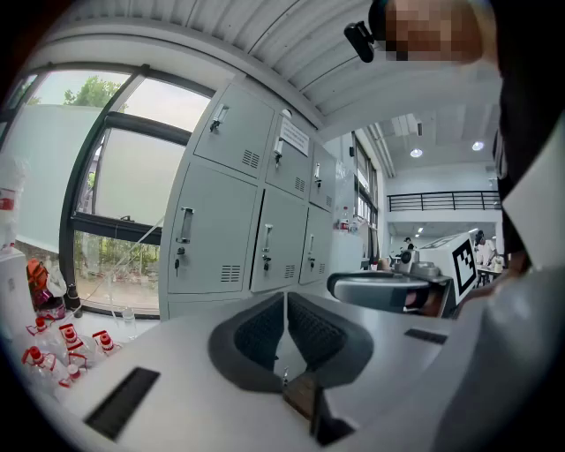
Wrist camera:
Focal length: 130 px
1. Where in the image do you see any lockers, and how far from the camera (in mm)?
<212, 238>, 408 mm
